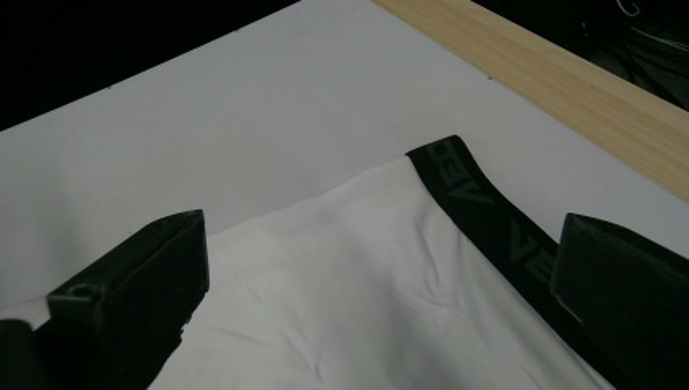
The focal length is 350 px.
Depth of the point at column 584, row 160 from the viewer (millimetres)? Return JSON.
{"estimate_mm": 216}

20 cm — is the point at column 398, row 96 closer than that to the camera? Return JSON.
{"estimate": false}

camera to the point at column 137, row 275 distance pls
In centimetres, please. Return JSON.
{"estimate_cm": 6.1}

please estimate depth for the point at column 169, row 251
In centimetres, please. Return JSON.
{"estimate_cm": 7.0}

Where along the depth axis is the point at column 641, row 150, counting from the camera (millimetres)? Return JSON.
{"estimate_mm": 242}

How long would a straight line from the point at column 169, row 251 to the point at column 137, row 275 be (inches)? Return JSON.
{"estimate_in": 0.4}

